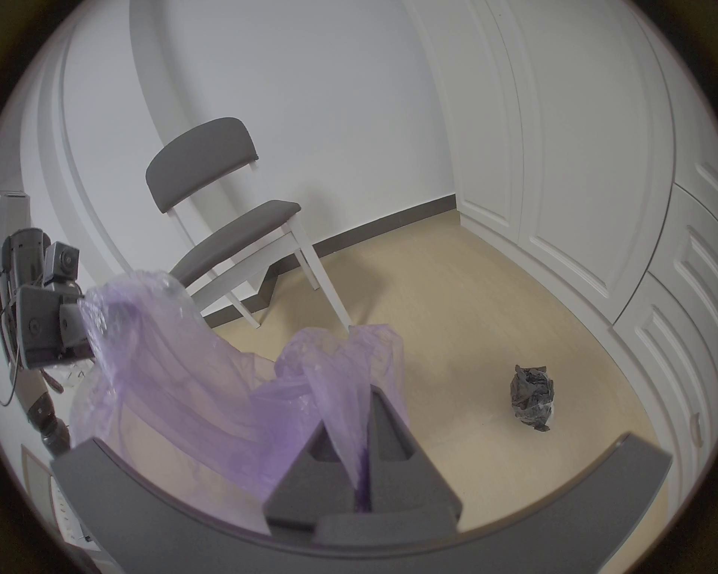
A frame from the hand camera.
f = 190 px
distance between the surface at (188,198) and the surface at (365,321): 827 millimeters
the surface at (416,129) distance from viewpoint: 769 millimeters
farther object (the surface at (365,321) | the surface at (458,251)): the surface at (458,251)
